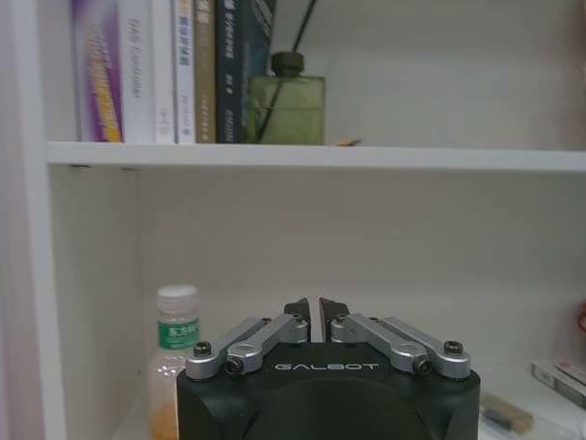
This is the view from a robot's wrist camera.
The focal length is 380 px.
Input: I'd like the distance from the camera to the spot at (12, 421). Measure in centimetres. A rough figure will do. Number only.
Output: 59
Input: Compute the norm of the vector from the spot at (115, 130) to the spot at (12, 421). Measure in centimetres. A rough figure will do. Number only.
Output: 53
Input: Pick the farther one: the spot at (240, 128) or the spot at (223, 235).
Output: spot at (223, 235)
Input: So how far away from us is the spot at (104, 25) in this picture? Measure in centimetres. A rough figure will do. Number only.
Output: 36
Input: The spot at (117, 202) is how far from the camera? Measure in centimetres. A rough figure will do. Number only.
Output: 48
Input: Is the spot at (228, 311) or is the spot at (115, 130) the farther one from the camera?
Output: spot at (228, 311)
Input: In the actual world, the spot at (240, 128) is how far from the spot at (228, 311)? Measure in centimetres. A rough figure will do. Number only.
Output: 32
